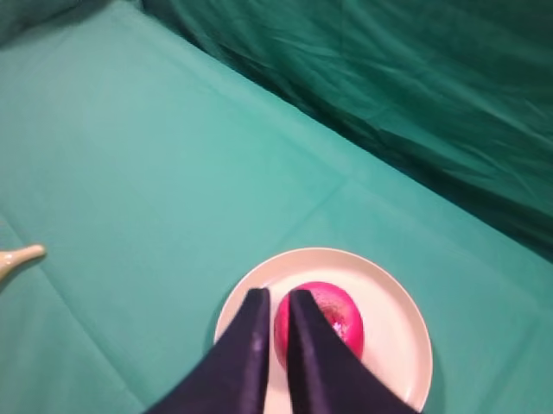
Depth-wise, pixel (200, 166) or pixel (121, 274): which comes first? Return JSON.
=> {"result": "pixel (121, 274)"}
In this picture, how far from the camera is pixel (433, 15)? Use metres. Return JSON.
=> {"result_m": 0.400}
Any idea how far pixel (345, 60) is from pixel (121, 274)? Use metres. Return JSON.
=> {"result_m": 0.354}
Pixel (449, 94) — depth? Use metres. Return JSON.
=> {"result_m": 0.438}
What's the range from the camera to pixel (345, 60)? Use metres. Return JSON.
=> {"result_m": 0.516}
